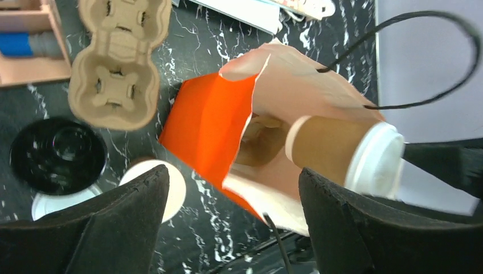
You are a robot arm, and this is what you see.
If the black lid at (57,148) and the cup swapped places, on which side of the cup would the black lid then be in the image, right or left? Right.
Using only one horizontal arrow key, which one, left or right, walks a crosshair from the cup onto the black lid? Left.
If a fog effect that thickens with distance were added to this image, which of the cup or the black lid would stay more clearly visible? The cup.
If the gripper always grabs whichever remaining object is closest to the camera, would it grab the black lid later than the cup? Yes.
